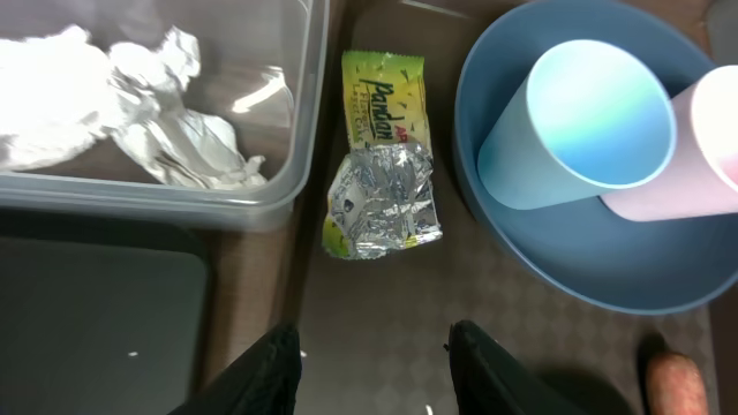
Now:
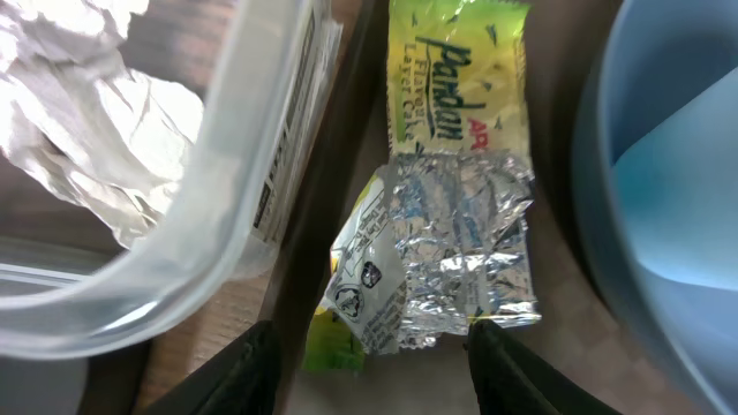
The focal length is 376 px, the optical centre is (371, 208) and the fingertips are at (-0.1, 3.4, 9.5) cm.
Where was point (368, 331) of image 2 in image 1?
[349, 232]
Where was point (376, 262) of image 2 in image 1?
[350, 199]
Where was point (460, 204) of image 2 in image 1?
[394, 176]
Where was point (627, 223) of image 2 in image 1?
[484, 182]
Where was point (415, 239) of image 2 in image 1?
[370, 199]
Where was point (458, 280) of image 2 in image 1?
[396, 220]
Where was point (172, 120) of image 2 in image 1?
[218, 138]
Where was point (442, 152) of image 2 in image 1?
[381, 147]
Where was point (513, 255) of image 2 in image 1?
[426, 202]
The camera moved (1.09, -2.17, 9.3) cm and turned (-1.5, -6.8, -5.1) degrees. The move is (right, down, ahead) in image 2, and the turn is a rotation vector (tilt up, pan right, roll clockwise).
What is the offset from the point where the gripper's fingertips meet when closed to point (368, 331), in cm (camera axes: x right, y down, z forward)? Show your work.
Same point in image 1: (349, 232)
Lens distortion: small
Without the rotation = (349, 232) rotated by (1.5, 6.8, 5.1) degrees = (392, 222)
Shift in y = 222 - 331 = -109 px
Pixels from centre = 222 - 208 = 14 px
Depth = (focal length * move down - pixels from centre * move ahead) / shift = (376 * (-2.17) - 14 * 9.3) / (-109) = (-815.92 - 130.2) / (-109) = -946.12 / (-109) = 8.7 cm
Right of the camera = (x - centre x) * depth / focal length = (368 - 371) * 8.7 / 376 = -0.1 cm
Down from the camera = (y - centre y) * depth / focal length = (331 - 208) * 8.7 / 376 = 2.8 cm
From the fingertips = (right, down, depth) - fingertips = (-0.1, 2.8, 8.7) - (-0.1, 3.4, 9.5) = (0.0, -0.6, -0.8) cm
Is that point where the fingertips would close? yes
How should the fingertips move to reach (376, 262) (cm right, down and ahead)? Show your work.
Same point in image 1: (350, 199)
Lens distortion: small
Without the rotation = (350, 199) rotated by (1.5, 6.8, 5.1) degrees = (396, 189)
Shift in y = 189 - 262 = -73 px
Pixels from centre = 189 - 208 = -19 px
Depth = (focal length * move down - pixels from centre * move ahead) / shift = (376 * (-2.17) - (-19) * 9.3) / (-73) = (-815.92 - (-176.7)) / (-73) = -639.22 / (-73) = 8.8 cm
Right of the camera = (x - centre x) * depth / focal length = (376 - 371) * 8.8 / 376 = 0.1 cm
Down from the camera = (y - centre y) * depth / focal length = (262 - 208) * 8.8 / 376 = 1.3 cm
From the fingertips = (right, down, depth) - fingertips = (0.1, 1.3, 8.8) - (-0.1, 3.4, 9.5) = (0.2, -2.1, -0.7) cm
Is that point where the fingertips would close? no
